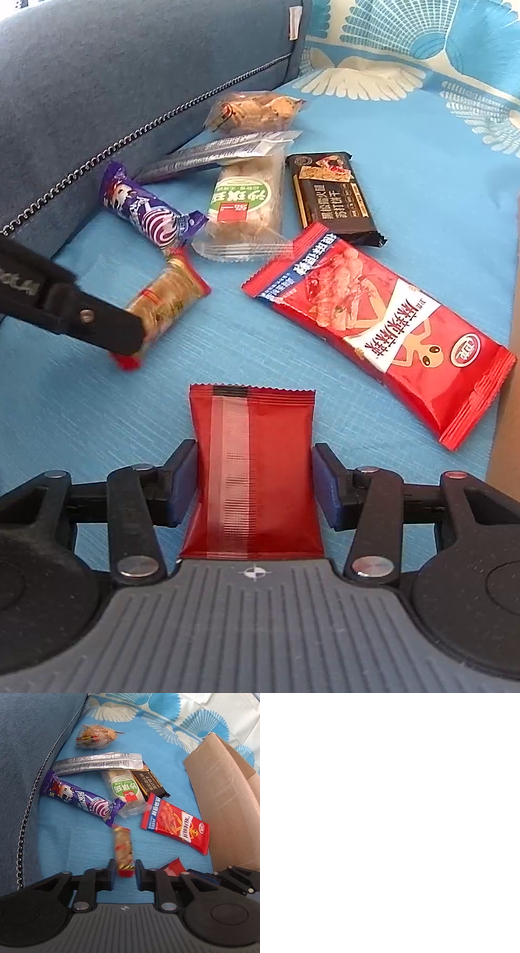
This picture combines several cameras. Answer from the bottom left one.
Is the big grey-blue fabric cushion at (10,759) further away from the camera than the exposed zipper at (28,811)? No.
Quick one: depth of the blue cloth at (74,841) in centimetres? 17.4 cm.
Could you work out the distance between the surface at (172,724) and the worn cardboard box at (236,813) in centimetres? 43.1 cm.
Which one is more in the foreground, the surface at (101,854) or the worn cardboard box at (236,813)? The surface at (101,854).
